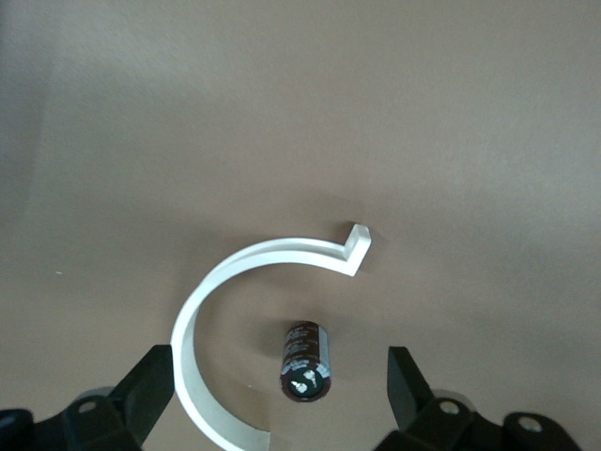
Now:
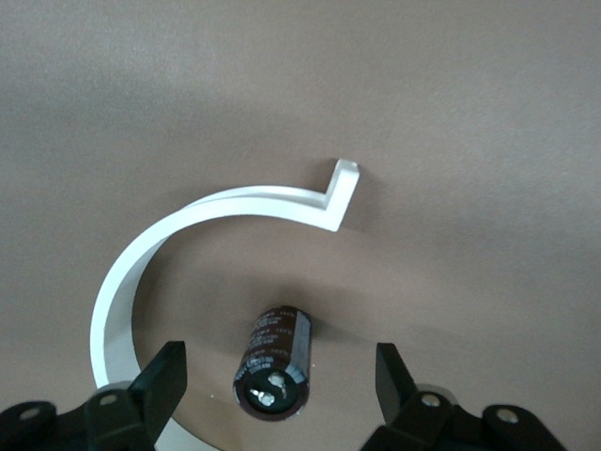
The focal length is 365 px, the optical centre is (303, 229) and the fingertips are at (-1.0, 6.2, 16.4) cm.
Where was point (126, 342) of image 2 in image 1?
[190, 346]
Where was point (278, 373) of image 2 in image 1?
[311, 370]
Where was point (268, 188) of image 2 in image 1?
[298, 240]
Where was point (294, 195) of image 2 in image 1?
[319, 246]
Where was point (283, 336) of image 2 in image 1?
[312, 345]
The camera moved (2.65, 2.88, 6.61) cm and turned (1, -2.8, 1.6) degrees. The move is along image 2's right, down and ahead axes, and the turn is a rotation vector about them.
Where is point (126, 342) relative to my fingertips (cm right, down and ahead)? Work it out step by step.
In image 1: (190, 346)
Lens distortion: small
Without the rotation = (190, 346) rotated by (-1, 2.8, -1.6) degrees = (212, 354)
Disparity in x = 212 - 126 = 86 px
Pixels from centre = 212 - 303 = -91 px
Depth = (focal length * move right - pixels from centre * move ahead) / disparity = (365 * 2.65 - (-91) * 6.61) / 86 = (967.25 - (-601.51)) / 86 = 1568.76 / 86 = 18.2 cm
Right of the camera = (x - centre x) * depth / focal length = (126 - 303) * 18.2 / 365 = -8.8 cm
Down from the camera = (y - centre y) * depth / focal length = (342 - 229) * 18.2 / 365 = 5.6 cm
Offset = (right, down, depth) - fingertips = (-8.8, 5.6, 18.2) - (-1.0, 6.2, 16.4) = (-7.8, -0.6, 1.8) cm
Between the fingers? no
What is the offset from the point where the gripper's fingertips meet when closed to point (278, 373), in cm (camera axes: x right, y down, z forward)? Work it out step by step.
In image 1: (311, 370)
Lens distortion: small
Without the rotation = (311, 370) rotated by (-1, 2.8, -1.6) degrees = (333, 377)
Disparity in x = 333 - 278 = 55 px
Pixels from centre = 333 - 303 = 30 px
Depth = (focal length * move right - pixels from centre * move ahead) / disparity = (365 * 2.65 - 30 * 6.61) / 55 = (967.25 - 198.3) / 55 = 768.95 / 55 = 14.0 cm
Right of the camera = (x - centre x) * depth / focal length = (278 - 303) * 14.0 / 365 = -1.0 cm
Down from the camera = (y - centre y) * depth / focal length = (373 - 229) * 14.0 / 365 = 5.5 cm
Offset = (right, down, depth) - fingertips = (-1.0, 5.5, 14.0) - (-1.0, 6.2, 16.4) = (0.0, -0.7, -2.4) cm
Between the fingers? yes
